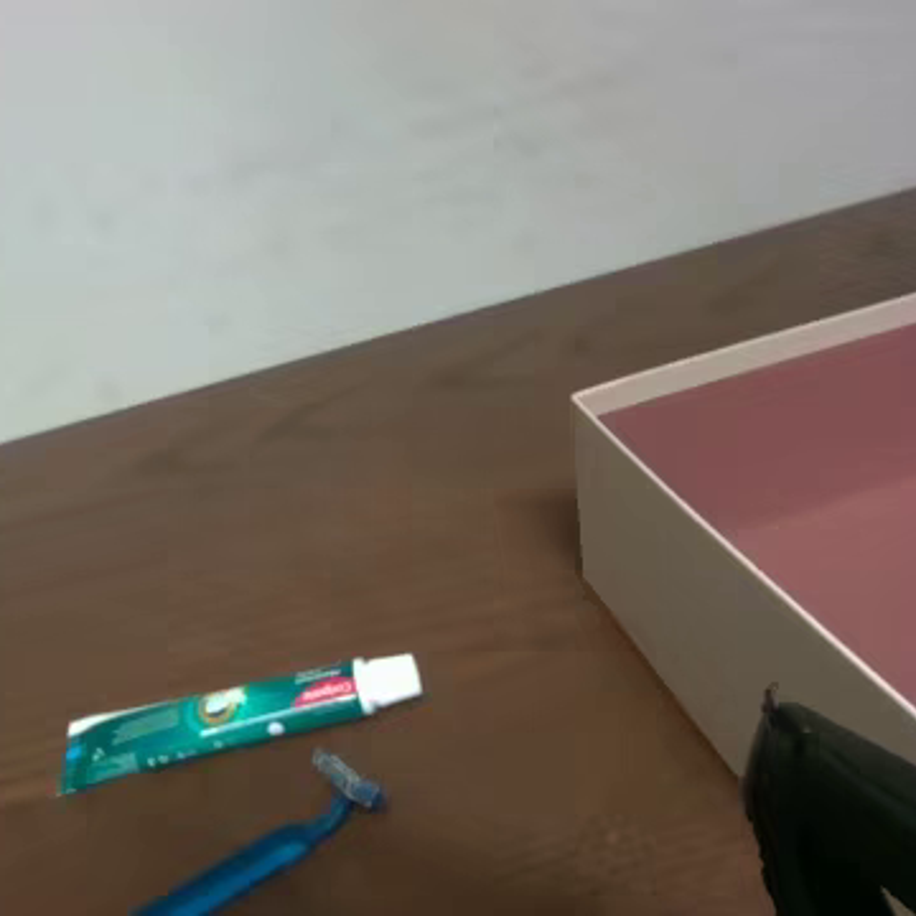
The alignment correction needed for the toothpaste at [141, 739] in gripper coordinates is 7.6 centimetres left and 16.7 centimetres down.
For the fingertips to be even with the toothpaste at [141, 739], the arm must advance 16.9 centimetres.
